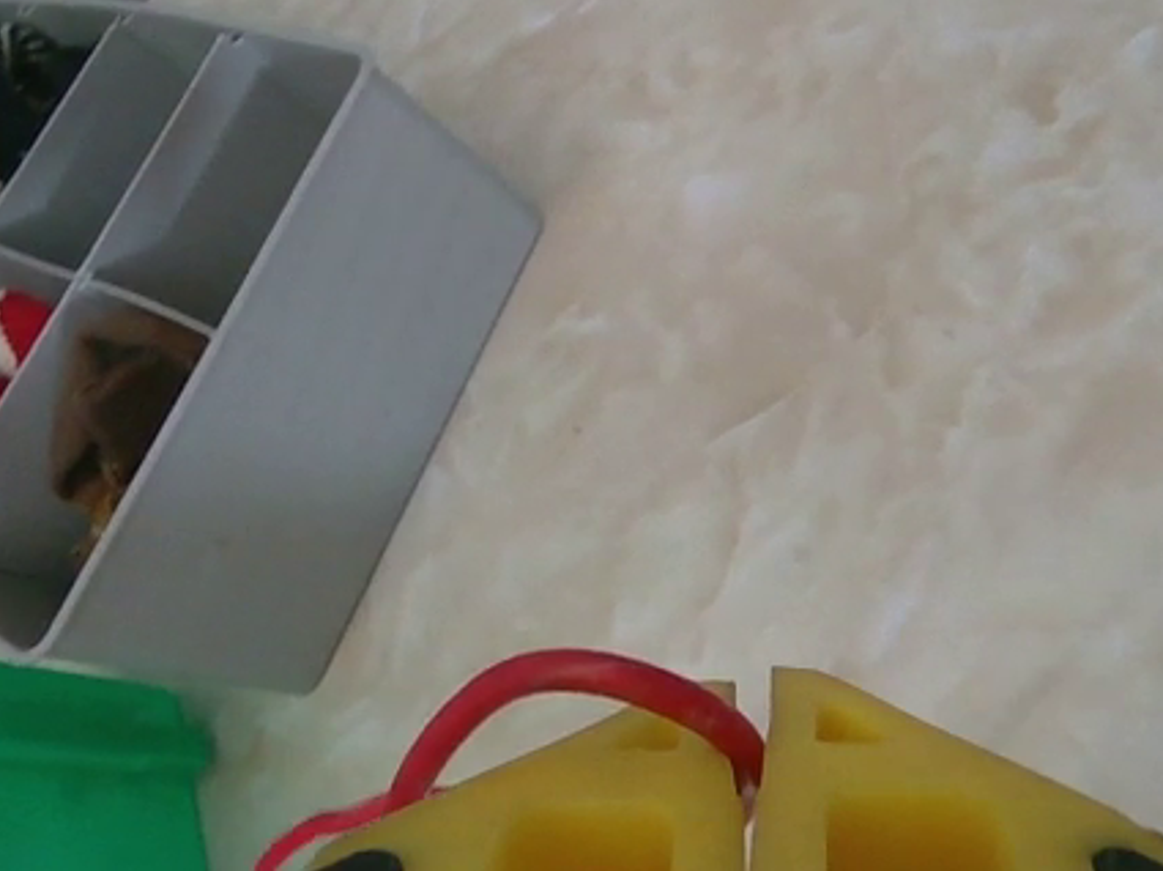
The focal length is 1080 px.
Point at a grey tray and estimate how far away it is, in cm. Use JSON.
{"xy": [247, 187], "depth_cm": 30.3}
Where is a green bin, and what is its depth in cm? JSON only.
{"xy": [28, 823], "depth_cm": 23.6}
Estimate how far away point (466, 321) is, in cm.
30.3
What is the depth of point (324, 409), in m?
0.267
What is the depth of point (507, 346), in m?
0.308
